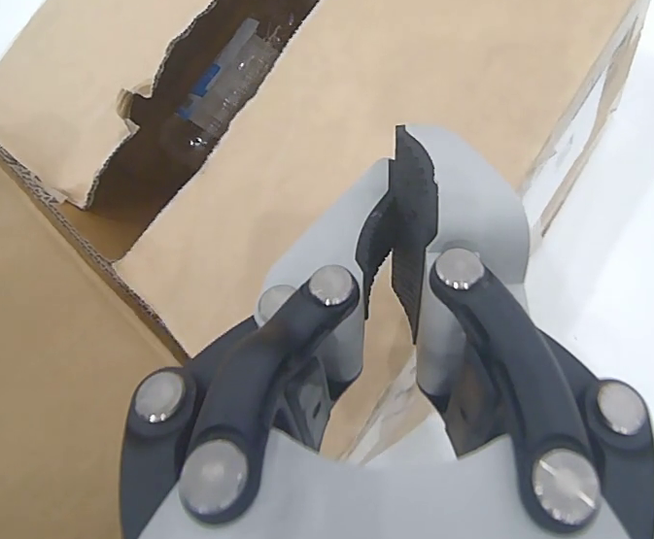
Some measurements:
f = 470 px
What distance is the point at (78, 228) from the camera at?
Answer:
around 10.1 inches
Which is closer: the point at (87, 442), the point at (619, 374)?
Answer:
the point at (87, 442)
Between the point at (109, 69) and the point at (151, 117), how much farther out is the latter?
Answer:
around 3.9 inches
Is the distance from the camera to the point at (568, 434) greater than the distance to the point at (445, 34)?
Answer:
nope
